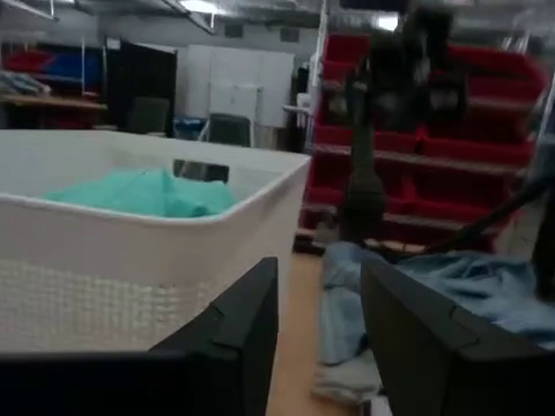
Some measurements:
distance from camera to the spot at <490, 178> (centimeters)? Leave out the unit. 203.8
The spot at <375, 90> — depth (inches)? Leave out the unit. 19.0
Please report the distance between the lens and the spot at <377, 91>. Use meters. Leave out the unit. 0.481
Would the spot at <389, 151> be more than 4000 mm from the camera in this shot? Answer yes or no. no
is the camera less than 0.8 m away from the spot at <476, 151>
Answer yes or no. no
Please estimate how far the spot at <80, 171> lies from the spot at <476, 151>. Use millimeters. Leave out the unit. 1987
